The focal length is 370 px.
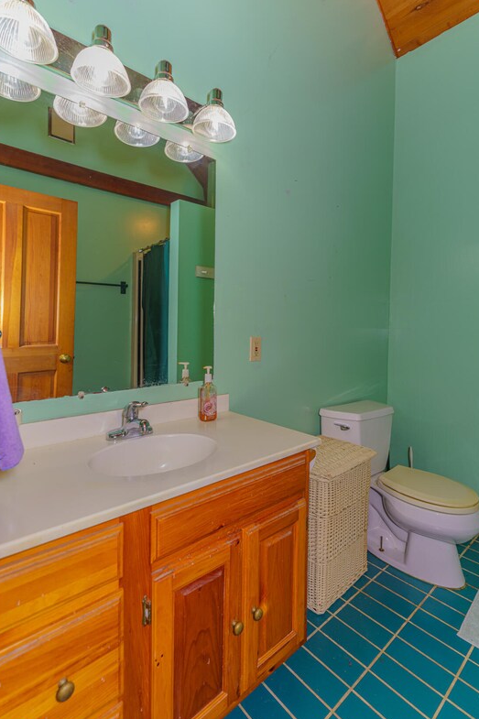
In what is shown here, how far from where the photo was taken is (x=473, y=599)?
173cm

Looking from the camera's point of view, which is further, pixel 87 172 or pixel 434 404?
pixel 434 404

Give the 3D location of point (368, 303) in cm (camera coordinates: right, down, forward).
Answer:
(86, -38, 242)

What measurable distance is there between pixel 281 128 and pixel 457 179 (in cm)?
124

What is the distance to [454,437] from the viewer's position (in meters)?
2.33

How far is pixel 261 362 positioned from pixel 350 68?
1864 millimetres

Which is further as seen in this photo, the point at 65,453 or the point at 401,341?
the point at 401,341

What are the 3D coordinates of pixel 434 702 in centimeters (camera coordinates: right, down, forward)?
(63, 110, 127)

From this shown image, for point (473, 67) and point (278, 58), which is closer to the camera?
point (278, 58)

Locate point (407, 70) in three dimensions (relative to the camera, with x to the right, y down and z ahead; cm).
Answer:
(115, -199, 238)

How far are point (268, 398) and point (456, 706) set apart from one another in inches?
47.9

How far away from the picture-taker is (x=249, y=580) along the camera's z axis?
117 centimetres

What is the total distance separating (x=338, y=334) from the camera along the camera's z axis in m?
2.20

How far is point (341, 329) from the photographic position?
2223 mm

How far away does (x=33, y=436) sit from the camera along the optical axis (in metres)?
1.13

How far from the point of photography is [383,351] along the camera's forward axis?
102 inches

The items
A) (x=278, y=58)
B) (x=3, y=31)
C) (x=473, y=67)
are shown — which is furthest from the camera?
(x=473, y=67)

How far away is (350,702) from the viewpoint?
126 centimetres

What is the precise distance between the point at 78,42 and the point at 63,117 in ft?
0.80

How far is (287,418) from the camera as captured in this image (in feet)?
6.36

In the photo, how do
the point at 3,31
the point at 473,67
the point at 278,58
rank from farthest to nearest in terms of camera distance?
the point at 473,67, the point at 278,58, the point at 3,31

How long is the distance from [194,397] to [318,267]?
105cm

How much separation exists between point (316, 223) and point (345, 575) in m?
1.77
